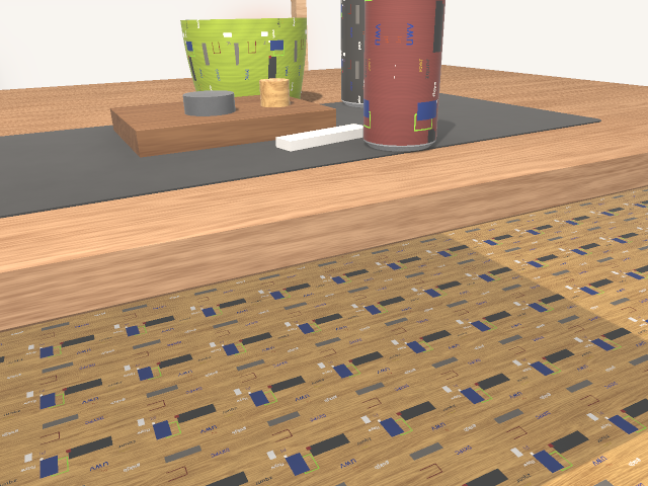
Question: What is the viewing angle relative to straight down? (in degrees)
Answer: 67

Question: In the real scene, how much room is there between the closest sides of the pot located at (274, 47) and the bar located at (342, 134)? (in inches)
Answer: 5

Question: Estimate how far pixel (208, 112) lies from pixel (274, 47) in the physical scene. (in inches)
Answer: 6

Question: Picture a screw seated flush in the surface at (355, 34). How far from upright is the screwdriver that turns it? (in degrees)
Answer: 90

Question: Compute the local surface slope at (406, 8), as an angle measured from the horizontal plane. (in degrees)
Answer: 90

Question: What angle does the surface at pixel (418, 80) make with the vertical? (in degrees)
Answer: 0

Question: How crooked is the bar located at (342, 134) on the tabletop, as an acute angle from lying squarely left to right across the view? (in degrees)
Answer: 38

